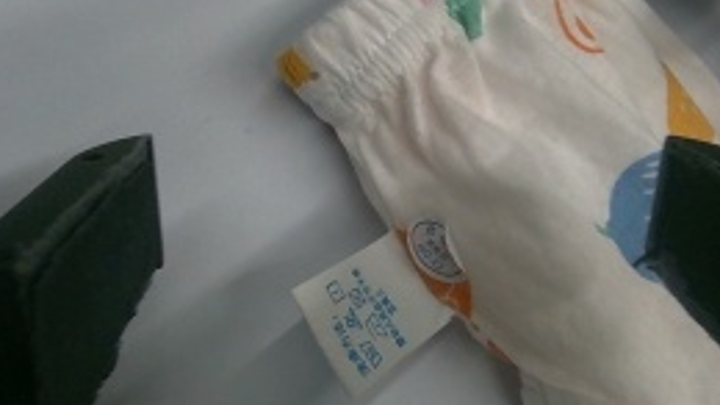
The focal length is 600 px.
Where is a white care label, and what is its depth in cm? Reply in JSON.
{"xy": [375, 314], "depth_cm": 11.5}
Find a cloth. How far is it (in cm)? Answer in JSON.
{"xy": [491, 70], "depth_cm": 13.1}
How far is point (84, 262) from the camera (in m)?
0.069
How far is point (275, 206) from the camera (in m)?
0.129
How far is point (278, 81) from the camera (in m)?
0.145
